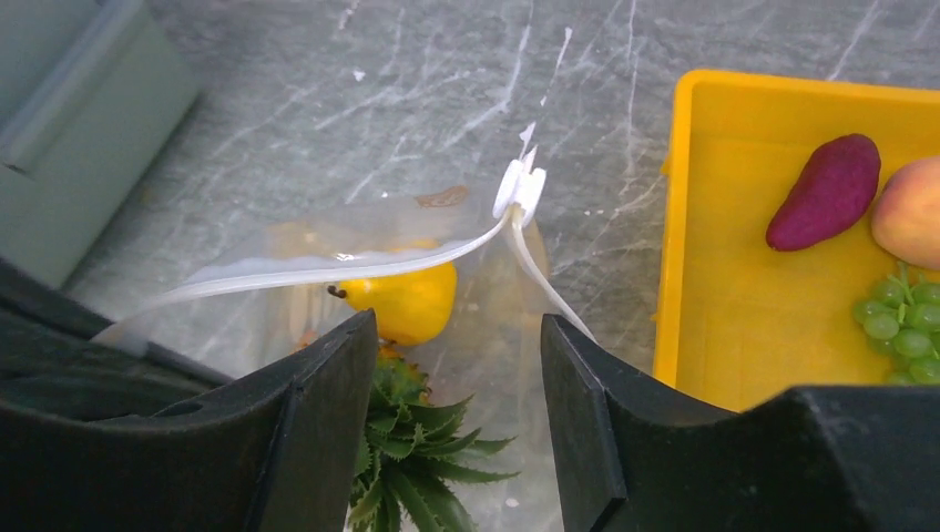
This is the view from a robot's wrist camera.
Which of the yellow fruit located at <409, 298> or the peach-coloured round toy fruit located at <906, 216> could be slid right, as the camera sees it, without getting any closer to the other?
A) the peach-coloured round toy fruit B) the yellow fruit
-> A) the peach-coloured round toy fruit
If the photo is rotated 180 degrees, on which side of the peach-coloured round toy fruit located at <906, 216> does the yellow fruit located at <409, 298> appear, right or left?
A) left B) right
-> B) right
Is the part of the bag located at <298, 302> lost if only the left half of the frame is kept?
A) no B) yes
-> A) no
Gust hitting the yellow tray located at <758, 333> on its outward-facing side: would it move left or right in the photo?
A) right B) left
-> B) left
